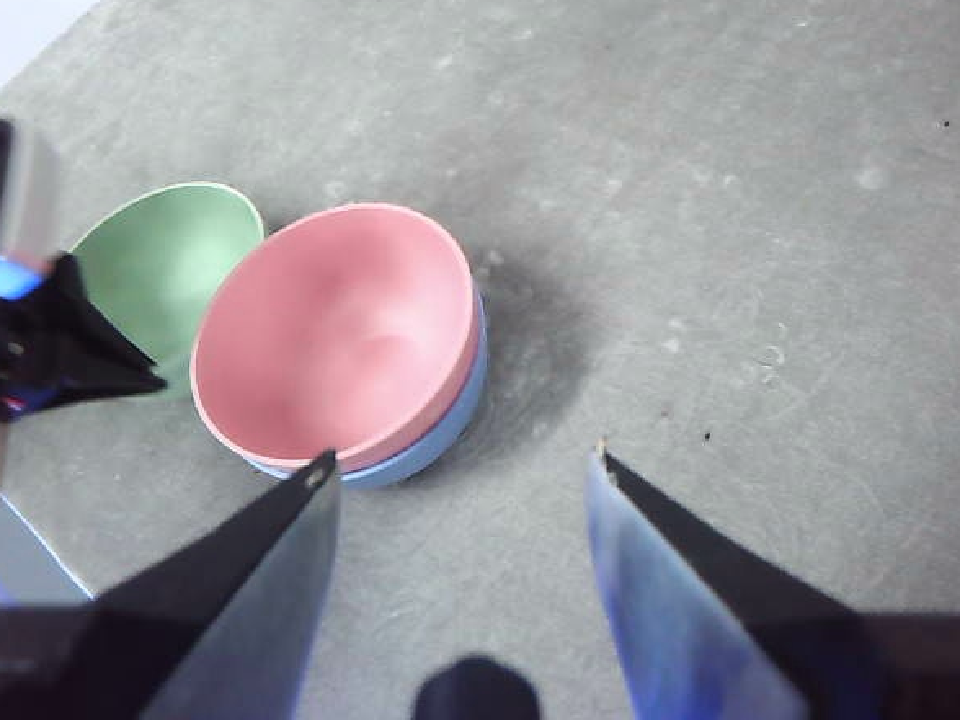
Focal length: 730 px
How far should I advance the hand so its fingertips are level with the red bowl at pixel x=338, y=340?
Answer: 28.7 centimetres
How far should I advance the hand so its fingertips are level with the blue bowl at pixel x=422, y=454?
Answer: 19.6 centimetres
Is the red bowl at pixel x=338, y=340 on the left or right of the gripper as seen in the photo?
Answer: Left
Do we move right or left to line up with the blue bowl at pixel x=422, y=454?
Answer: Left
